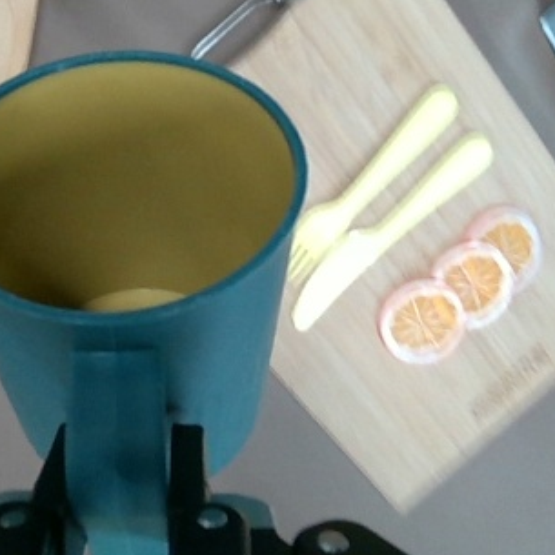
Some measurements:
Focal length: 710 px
(1) I'm about to grab the cup. How wide is it? No need to be exact.
Solution: 3 inches
(2) Could you work out the distance between the cup seen at x=113, y=199 and the handle seen at x=435, y=108? No need to be exact.
Solution: 12 inches
(3) Measure the cup for me, longest side. No need to be exact.
Solution: 4 inches
